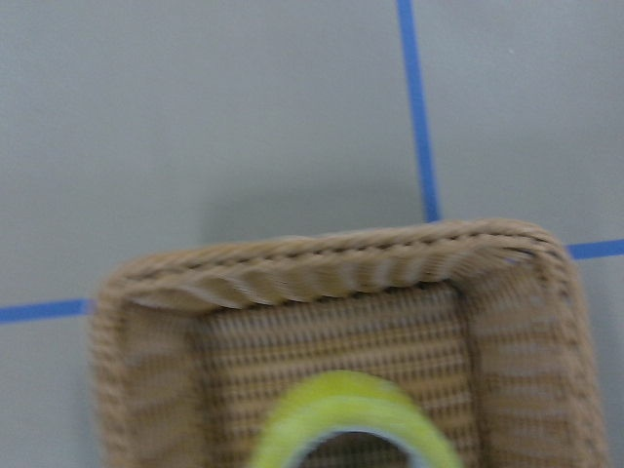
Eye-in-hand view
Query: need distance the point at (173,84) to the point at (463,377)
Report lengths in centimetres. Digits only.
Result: 26.4
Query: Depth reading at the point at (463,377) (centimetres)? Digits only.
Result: 28.2
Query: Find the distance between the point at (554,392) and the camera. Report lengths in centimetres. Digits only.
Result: 23.1
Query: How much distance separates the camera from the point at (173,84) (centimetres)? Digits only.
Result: 29.6
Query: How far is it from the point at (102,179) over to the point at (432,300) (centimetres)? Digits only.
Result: 22.4
